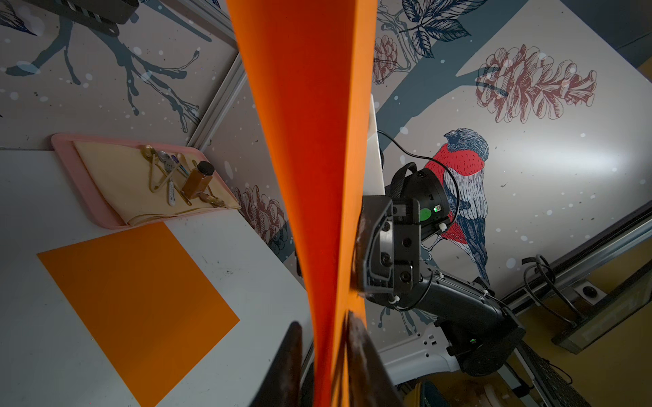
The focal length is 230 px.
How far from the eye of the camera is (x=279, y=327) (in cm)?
58.9

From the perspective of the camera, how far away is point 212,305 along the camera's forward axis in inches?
19.89

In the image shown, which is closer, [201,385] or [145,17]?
[201,385]

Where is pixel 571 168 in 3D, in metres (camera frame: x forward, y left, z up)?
(0.540, -0.584, 0.067)

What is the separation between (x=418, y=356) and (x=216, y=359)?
0.38m

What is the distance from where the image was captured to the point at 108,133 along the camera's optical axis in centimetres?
60.2

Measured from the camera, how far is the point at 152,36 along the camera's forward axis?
53.8cm

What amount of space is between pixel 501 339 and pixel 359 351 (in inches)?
14.25

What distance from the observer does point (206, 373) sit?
41.5cm

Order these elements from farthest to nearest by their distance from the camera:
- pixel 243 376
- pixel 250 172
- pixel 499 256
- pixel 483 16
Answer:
pixel 250 172, pixel 499 256, pixel 483 16, pixel 243 376

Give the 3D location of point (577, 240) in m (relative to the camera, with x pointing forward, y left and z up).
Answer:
(0.560, -0.621, -0.097)

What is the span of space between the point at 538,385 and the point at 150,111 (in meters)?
1.14

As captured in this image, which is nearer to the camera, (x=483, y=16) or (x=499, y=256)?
(x=483, y=16)

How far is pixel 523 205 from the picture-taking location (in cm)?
58.3

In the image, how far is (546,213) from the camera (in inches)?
22.46

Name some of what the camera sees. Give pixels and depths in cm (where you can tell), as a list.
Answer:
- sheet (140, 303): 41.8 cm
- paper (310, 140)

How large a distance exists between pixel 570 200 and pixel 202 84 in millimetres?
1059

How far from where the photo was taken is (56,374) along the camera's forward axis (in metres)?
0.30
